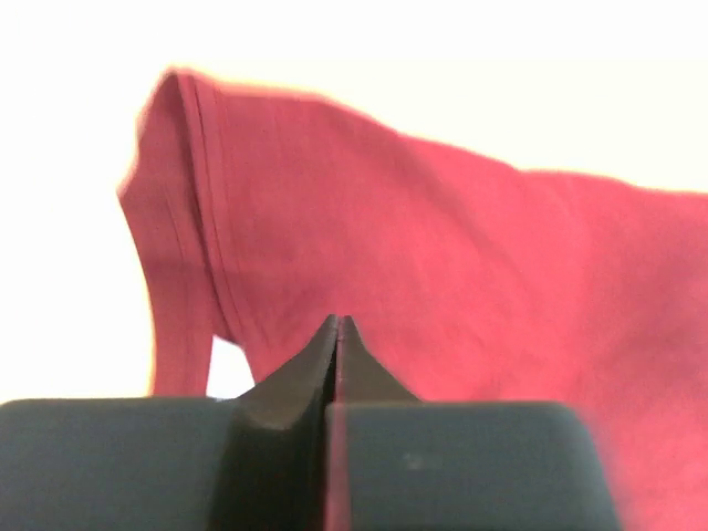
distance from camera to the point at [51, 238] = 15.3 centimeters
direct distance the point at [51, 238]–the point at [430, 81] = 16.1 centimeters
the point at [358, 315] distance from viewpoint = 20.5 centimeters
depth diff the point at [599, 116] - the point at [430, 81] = 3.7 centimeters
